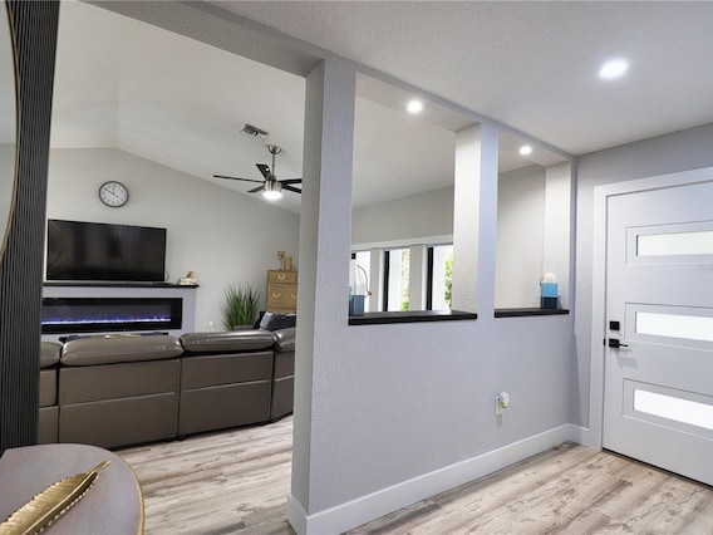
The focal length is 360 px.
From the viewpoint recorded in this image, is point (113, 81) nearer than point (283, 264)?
Yes

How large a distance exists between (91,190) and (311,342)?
18.9 ft

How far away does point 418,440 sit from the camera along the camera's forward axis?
7.10 ft

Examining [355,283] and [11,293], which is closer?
[11,293]

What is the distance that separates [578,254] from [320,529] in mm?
2850

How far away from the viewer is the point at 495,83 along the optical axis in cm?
212

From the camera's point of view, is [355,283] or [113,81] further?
[113,81]

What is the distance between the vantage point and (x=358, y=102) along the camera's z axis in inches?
116

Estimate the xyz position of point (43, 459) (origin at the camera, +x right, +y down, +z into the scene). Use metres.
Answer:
(-0.82, 0.50, 0.92)

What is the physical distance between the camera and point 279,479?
91.4 inches

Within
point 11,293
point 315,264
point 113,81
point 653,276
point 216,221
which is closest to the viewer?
point 11,293

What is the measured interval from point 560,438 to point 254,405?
2.56m

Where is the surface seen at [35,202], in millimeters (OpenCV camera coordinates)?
(-1040, -209, 1138)

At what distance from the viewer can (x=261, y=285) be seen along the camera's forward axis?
7066mm

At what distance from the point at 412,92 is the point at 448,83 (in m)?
0.21

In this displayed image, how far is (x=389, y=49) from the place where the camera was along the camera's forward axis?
1828 millimetres

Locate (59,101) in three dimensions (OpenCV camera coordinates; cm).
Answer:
(-328, -183, 388)

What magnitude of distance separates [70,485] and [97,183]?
20.7ft

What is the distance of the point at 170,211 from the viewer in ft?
20.4

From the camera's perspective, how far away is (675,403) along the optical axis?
2.66m

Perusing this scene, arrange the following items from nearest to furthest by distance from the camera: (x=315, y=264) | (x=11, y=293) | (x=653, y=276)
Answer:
(x=11, y=293) < (x=315, y=264) < (x=653, y=276)

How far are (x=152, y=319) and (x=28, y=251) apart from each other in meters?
5.45

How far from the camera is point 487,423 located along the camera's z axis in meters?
2.52
